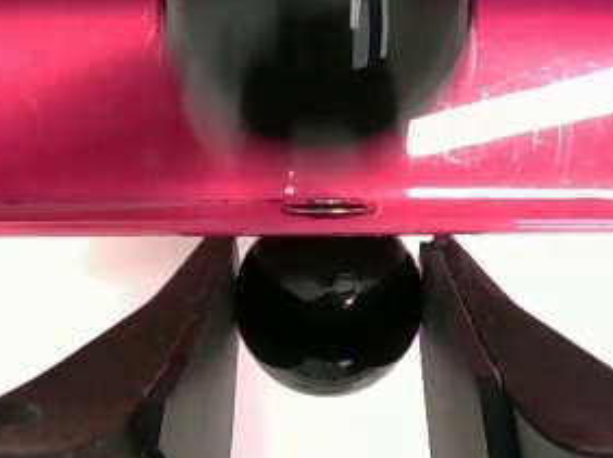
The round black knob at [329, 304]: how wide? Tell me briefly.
About 2.3cm across.
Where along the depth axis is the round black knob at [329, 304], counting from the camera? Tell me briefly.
12.0cm.
